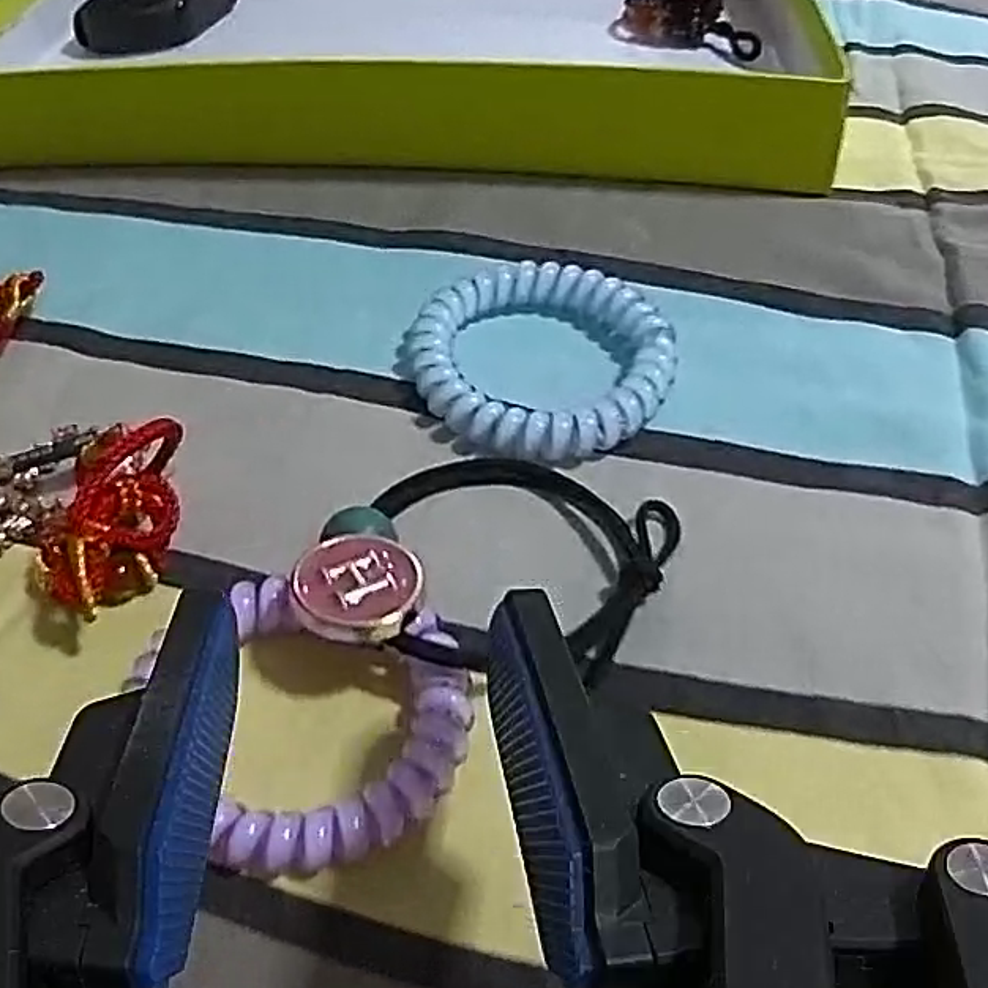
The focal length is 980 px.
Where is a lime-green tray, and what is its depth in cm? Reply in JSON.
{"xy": [392, 32], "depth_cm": 32.8}
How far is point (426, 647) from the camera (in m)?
0.147
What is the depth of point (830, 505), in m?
0.163
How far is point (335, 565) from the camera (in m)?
0.148
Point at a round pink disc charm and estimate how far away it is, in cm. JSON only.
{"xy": [357, 587], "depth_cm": 14.6}
